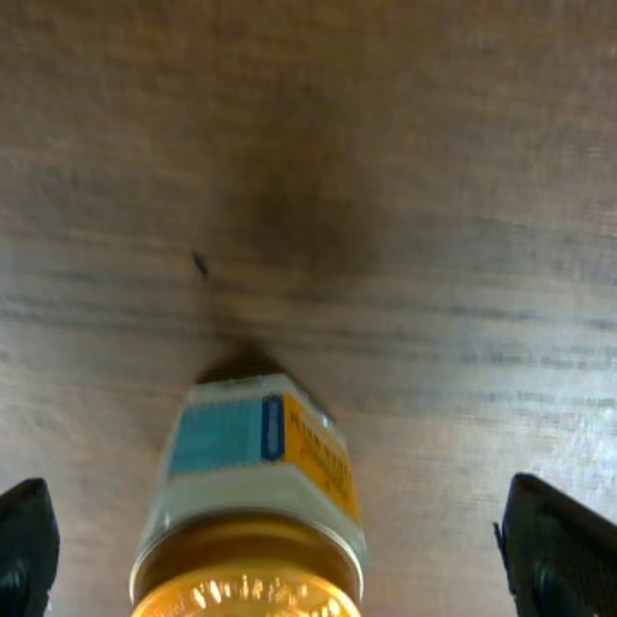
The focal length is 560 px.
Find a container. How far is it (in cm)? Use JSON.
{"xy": [254, 542], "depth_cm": 8.5}
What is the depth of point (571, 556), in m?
0.07
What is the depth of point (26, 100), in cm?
10.2
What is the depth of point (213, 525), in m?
0.09
